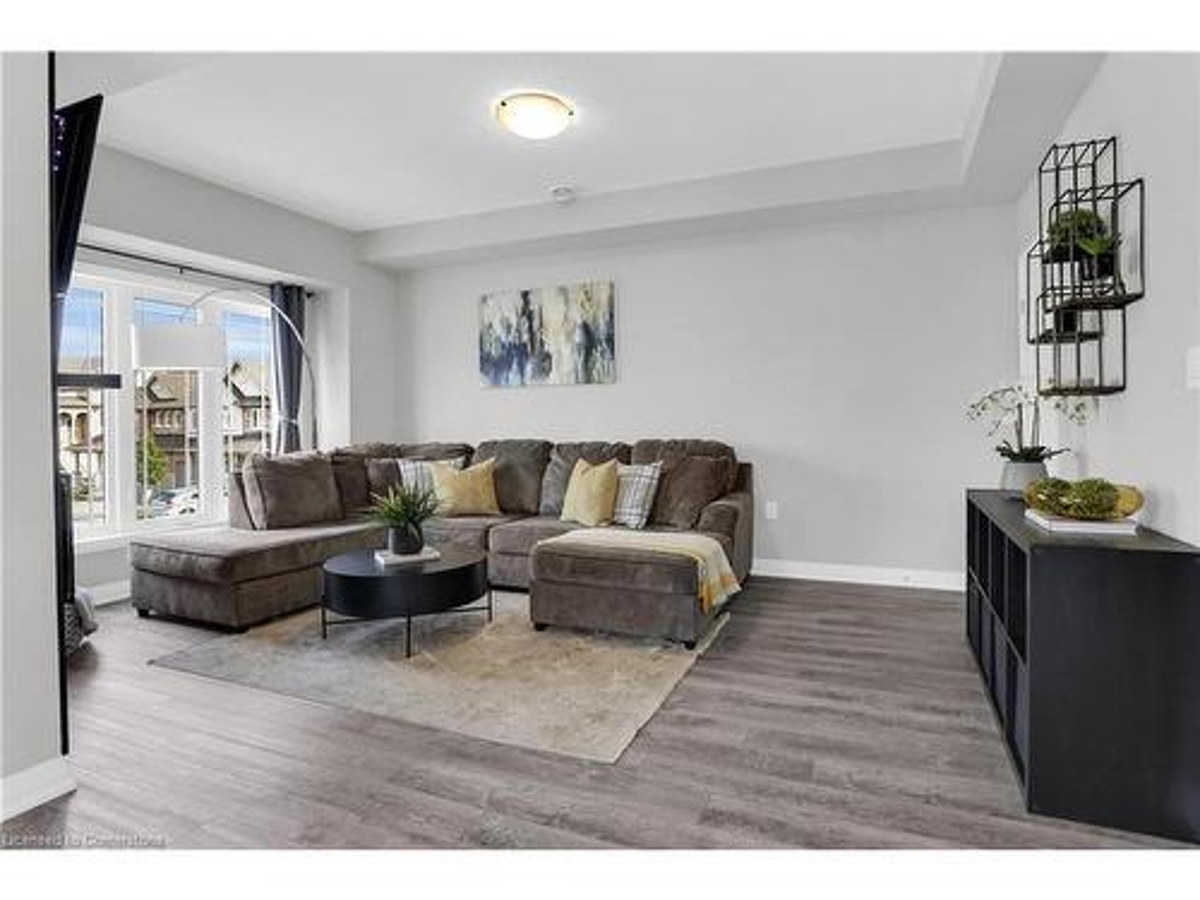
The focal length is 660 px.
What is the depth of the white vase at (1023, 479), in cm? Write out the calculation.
Opposite edges: (1000, 476), (1048, 476)
Actual size ≈ 20.2 cm
Size in pixels = 1048 - 1000 = 48 px
Distance = focal length * actual size / size in pixels = 660 * 20.2 / 48 = 277.8 cm
